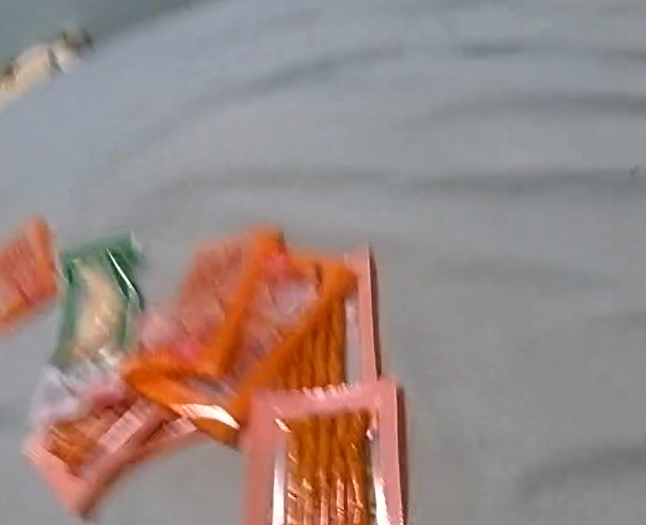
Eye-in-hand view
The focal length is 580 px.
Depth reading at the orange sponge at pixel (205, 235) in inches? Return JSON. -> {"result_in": null}
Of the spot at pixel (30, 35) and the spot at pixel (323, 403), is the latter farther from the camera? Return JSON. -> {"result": false}
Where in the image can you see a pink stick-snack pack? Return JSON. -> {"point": [329, 496]}
